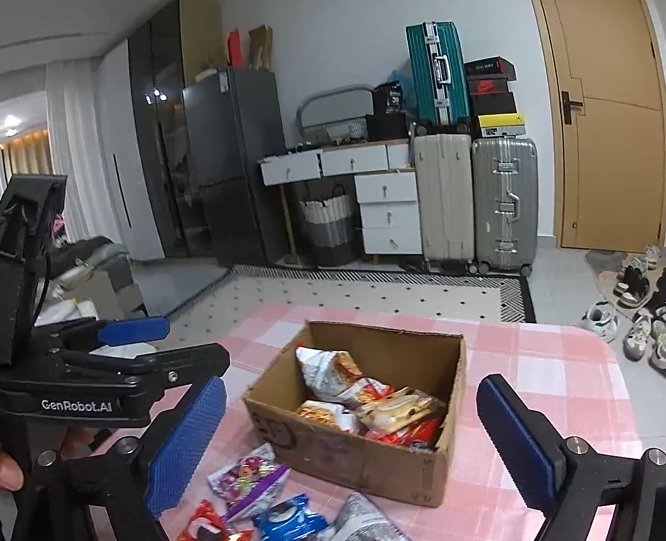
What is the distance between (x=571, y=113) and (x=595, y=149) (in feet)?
1.07

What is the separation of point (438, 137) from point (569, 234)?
1.33m

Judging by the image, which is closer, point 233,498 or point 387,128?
point 233,498

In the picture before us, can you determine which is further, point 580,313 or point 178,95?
point 178,95

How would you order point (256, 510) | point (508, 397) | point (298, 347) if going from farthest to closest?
point (298, 347), point (256, 510), point (508, 397)

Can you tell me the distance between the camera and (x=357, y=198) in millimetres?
2297

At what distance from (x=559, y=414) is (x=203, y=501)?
1.617 ft

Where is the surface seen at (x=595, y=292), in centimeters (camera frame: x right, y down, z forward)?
(162.1, 11.3, 153.5)

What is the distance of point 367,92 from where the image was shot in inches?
90.59

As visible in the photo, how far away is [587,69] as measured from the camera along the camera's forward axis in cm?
151.2

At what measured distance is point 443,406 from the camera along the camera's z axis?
35.9 centimetres

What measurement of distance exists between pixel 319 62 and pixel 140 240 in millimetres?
2707

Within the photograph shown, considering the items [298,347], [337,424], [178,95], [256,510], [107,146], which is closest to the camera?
[256,510]

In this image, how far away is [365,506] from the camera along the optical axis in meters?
0.27

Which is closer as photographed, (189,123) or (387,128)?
(387,128)

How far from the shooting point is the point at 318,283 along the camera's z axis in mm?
2355

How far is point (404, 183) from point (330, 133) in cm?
85.4

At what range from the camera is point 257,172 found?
252.9cm

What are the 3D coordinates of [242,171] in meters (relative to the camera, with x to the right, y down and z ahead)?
(-0.732, -0.800, 2.471)

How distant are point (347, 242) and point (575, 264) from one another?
1791 mm

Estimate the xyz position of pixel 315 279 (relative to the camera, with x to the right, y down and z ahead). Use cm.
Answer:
(-13.0, 6.7, 243.0)

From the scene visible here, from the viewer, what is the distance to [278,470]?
298 mm

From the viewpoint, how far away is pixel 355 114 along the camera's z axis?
240.9cm
